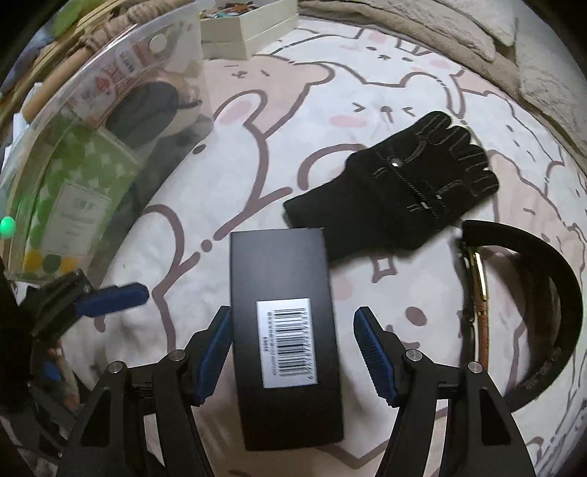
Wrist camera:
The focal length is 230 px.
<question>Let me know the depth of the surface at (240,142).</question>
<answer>About 259 millimetres</answer>
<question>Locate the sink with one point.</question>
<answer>I can't answer that: there isn't a sink in the photo.</answer>
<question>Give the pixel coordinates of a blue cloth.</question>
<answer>I'd need a view that shows the blue cloth, and this one doesn't.</answer>
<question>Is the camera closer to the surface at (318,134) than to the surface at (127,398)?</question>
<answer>No</answer>
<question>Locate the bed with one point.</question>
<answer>(206,206)</answer>
